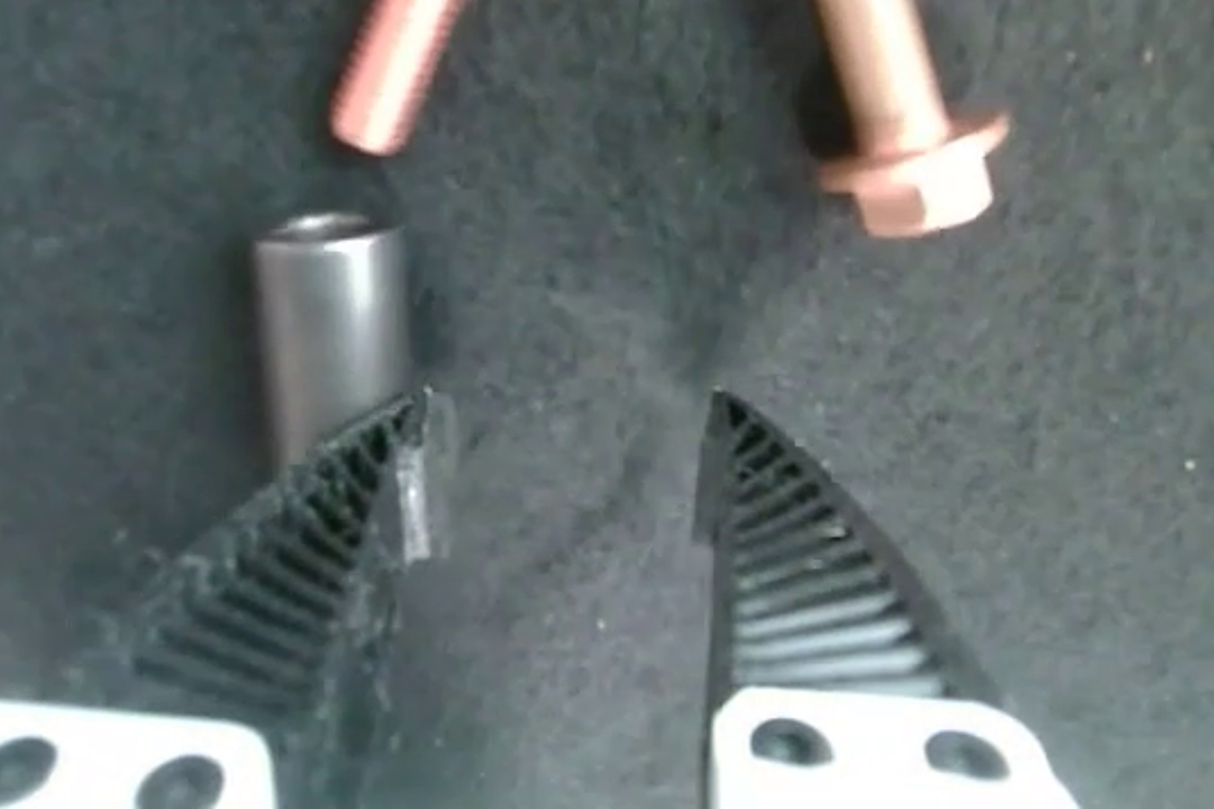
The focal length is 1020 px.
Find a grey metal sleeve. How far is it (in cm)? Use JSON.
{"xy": [331, 286], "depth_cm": 11.8}
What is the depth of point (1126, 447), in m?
0.139
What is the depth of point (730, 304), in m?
0.132
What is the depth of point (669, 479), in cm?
13.9
